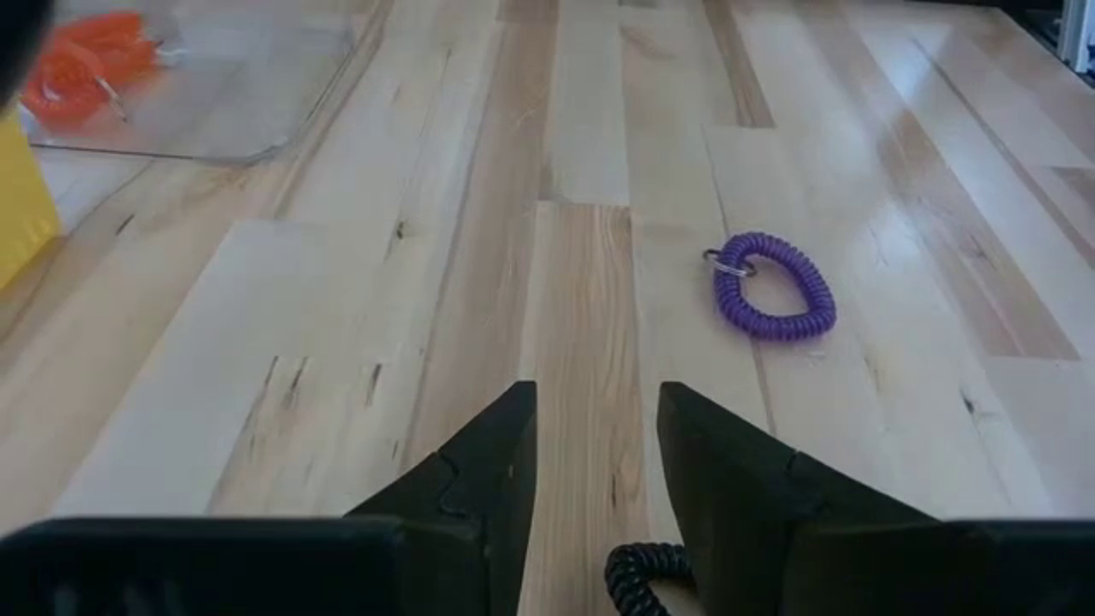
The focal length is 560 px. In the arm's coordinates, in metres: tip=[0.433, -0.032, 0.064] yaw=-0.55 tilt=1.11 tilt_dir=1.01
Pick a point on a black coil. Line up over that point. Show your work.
Black coil: at (649, 574)
Going straight down, the gripper lands at: (584, 546)
Gap right in the image ≈ 0.017 m
Gap up in the image ≈ -0.010 m
Image right, in the arm's axes = (cos(yaw), sin(yaw)) = (cos(-0.55), sin(-0.55)) = (0.853, -0.523)
Image up, in the arm's axes = (-sin(yaw), cos(yaw)) = (0.523, 0.853)
Move = gap right × image right + gap up × image up = 0.017 × (0.853, -0.523) + (-0.010) × (0.523, 0.853) = (0.009, -0.017) m
Target = tip + move = (0.433, -0.032) + (0.009, -0.017) = (0.442, -0.049) m
Distance to move = √(0.009² + (-0.017)²) = 0.019 m
Lined up before moving (within 0.02 m)? 0.019 < 0.02, so yes
